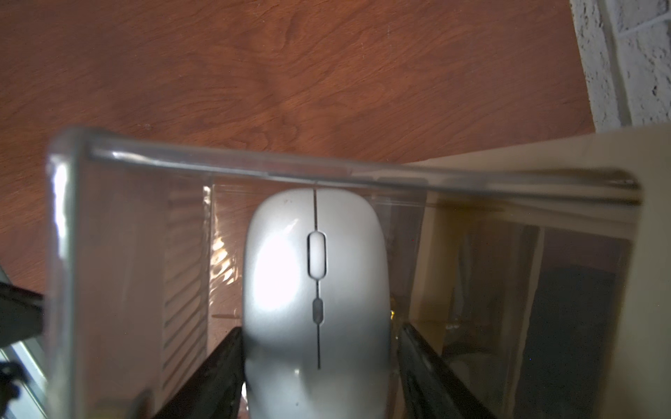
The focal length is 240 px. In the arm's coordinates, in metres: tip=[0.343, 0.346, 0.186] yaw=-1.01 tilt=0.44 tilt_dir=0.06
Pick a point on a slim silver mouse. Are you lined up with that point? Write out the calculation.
Slim silver mouse: pixel (316, 275)
Going straight down, the gripper lands at: (327, 340)
Gap right in the image ≈ -0.006 m
Gap up in the image ≈ 0.028 m
Image right, in the arm's axes = (cos(yaw), sin(yaw)) = (cos(-1.01), sin(-1.01)) = (0.532, -0.847)
Image up, in the arm's axes = (-sin(yaw), cos(yaw)) = (0.847, 0.532)
Move = gap right · image right + gap up · image up = -0.006 · (0.532, -0.847) + 0.028 · (0.847, 0.532) = (0.021, 0.020) m
Target = tip + move = (0.343, 0.346) + (0.021, 0.020) = (0.364, 0.366) m
Length of the move = √(0.021² + 0.020²) = 0.029 m
Lined up (within 0.02 m)? 0.029 ≥ 0.02, so no
